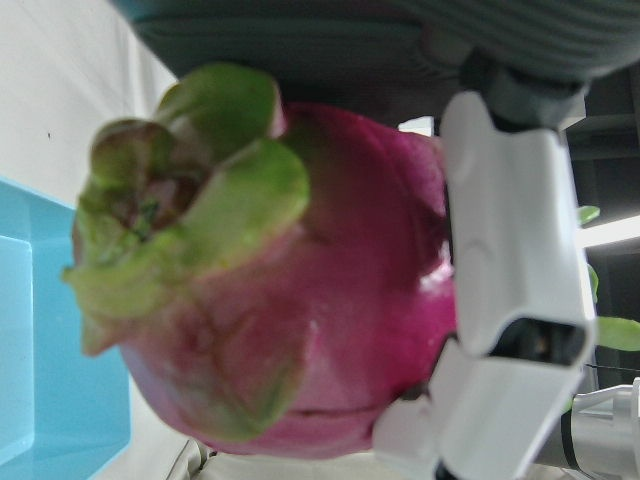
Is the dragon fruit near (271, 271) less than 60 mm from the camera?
no
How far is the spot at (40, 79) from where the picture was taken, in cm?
56.8
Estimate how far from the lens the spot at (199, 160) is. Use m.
0.086
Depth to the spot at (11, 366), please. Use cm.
45.2
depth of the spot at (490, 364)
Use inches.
2.9
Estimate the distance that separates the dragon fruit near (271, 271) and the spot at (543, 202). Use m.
0.048
